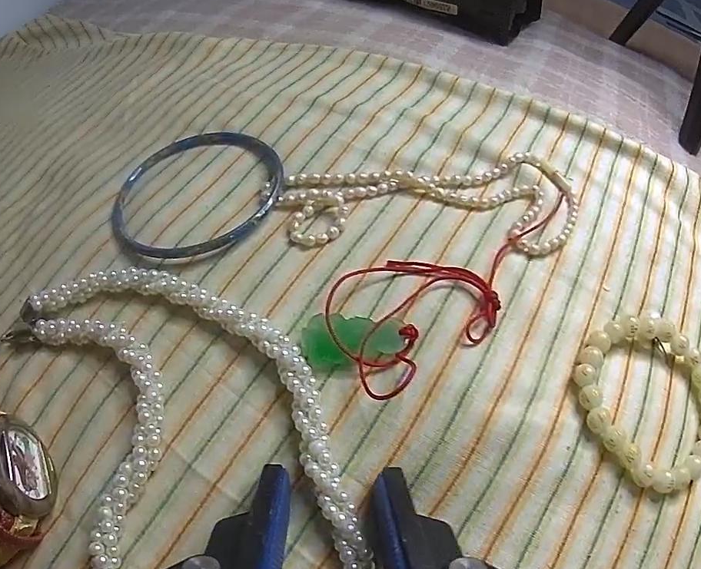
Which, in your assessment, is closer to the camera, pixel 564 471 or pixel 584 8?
pixel 564 471

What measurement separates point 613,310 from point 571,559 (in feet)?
0.279

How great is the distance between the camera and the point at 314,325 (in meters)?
0.142

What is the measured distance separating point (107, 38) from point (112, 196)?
177 mm

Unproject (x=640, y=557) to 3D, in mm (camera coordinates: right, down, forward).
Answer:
(86, 74, 100)

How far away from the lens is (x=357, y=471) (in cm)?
11.8

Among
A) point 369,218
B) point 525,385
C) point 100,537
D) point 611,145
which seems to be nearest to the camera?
point 100,537

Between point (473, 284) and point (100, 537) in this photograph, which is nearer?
point (100, 537)

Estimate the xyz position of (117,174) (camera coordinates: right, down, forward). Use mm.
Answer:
(-100, -51, 186)

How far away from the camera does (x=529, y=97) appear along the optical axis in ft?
0.681

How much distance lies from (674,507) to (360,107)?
19.9 cm

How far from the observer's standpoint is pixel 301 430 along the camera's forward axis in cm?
12.2

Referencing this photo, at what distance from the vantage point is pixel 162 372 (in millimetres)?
135

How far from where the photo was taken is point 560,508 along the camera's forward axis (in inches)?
4.34

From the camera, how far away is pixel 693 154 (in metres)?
0.214

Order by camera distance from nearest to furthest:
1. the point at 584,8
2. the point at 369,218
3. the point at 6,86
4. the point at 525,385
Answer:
the point at 525,385 < the point at 369,218 < the point at 6,86 < the point at 584,8

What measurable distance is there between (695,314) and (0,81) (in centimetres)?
43.0

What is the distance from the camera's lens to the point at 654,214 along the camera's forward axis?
0.567 ft

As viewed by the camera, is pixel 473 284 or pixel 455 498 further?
pixel 473 284

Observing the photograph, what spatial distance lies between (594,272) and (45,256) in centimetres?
21.0

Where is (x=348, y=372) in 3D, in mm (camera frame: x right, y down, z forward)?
(0, 25, 134)

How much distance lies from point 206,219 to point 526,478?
0.455ft

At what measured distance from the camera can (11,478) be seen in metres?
0.097
